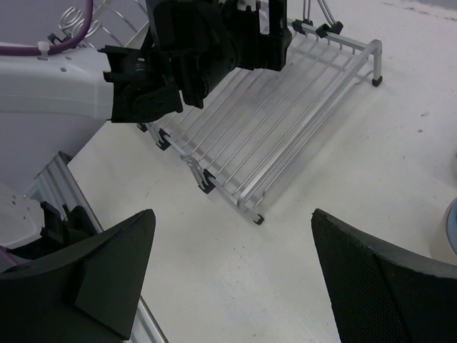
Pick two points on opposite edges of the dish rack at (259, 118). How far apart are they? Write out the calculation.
Real span: about 33.3 cm
Edge pixels: (196, 180), (333, 18)
Apparent span = sqrt((333 - 196)^2 + (180 - 18)^2) = 212 px
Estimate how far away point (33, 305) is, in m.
0.060
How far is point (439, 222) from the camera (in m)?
0.353
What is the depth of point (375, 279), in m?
0.081
